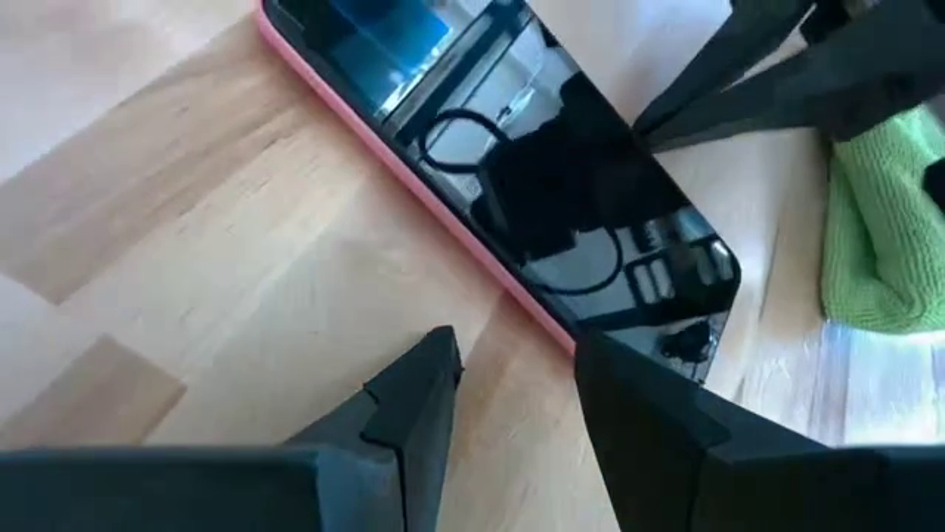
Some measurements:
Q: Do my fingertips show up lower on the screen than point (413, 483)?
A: No.
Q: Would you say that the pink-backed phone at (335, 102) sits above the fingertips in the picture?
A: Yes.
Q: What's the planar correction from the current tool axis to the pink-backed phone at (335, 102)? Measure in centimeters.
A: Move 4.1 centimeters left and 5.4 centimeters up.
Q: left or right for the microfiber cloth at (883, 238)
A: Should be right.
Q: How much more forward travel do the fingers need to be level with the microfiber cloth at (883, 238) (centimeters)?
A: I'd say 8.8 centimeters.
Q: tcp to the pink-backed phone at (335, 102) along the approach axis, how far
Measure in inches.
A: 0.5 inches ahead.
